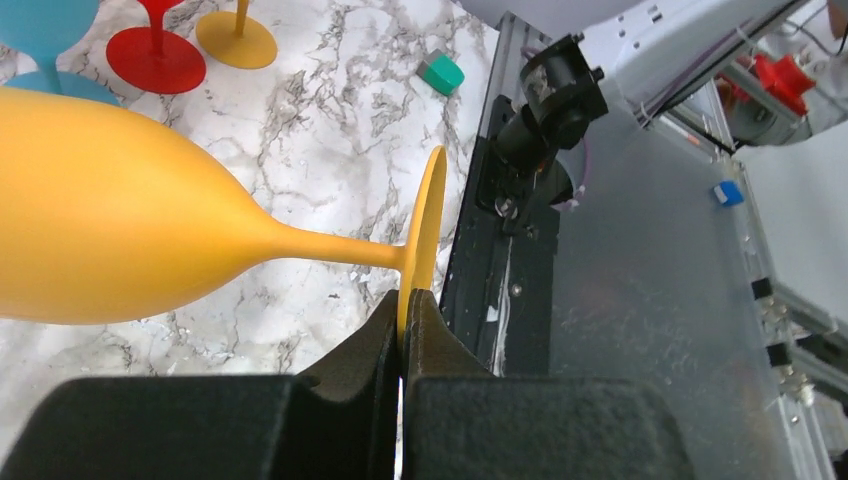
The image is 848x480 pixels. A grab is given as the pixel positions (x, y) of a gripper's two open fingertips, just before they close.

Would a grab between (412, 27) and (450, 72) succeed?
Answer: No

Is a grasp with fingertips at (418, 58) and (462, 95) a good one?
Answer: Yes

